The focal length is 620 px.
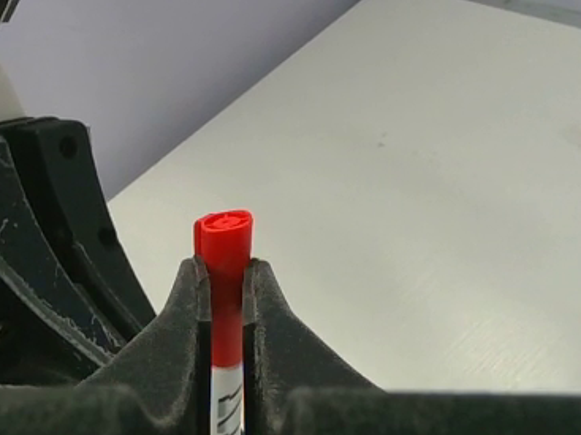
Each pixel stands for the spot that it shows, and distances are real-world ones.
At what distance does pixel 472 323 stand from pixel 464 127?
211 millimetres

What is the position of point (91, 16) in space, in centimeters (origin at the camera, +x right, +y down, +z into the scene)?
(-22.0, -22.2, 66.5)

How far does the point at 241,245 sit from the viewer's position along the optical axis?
5.34 inches

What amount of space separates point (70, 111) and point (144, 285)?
0.236 meters

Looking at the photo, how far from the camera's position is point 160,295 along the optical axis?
1.970 ft

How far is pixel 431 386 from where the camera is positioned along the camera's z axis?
44.1cm

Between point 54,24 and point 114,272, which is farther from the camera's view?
point 54,24

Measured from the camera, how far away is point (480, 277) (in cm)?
48.3

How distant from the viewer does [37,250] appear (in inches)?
6.92

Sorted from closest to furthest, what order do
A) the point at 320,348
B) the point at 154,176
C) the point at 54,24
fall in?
the point at 320,348
the point at 54,24
the point at 154,176

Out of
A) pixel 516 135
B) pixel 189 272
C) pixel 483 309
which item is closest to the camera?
pixel 189 272

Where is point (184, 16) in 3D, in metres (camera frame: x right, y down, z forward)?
(-0.126, -0.239, 0.725)

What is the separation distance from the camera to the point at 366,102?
674 millimetres

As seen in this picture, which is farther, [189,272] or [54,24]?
[54,24]

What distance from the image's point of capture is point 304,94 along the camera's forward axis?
0.726 metres

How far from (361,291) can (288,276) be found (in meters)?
0.072

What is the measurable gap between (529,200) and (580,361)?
144mm

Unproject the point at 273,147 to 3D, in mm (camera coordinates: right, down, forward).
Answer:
(-20, -76, 683)

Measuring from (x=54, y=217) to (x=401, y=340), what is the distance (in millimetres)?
337

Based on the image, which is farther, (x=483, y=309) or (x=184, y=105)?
(x=184, y=105)

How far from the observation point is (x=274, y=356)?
0.290 feet

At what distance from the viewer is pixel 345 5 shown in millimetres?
845

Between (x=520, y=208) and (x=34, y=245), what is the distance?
16.65 inches
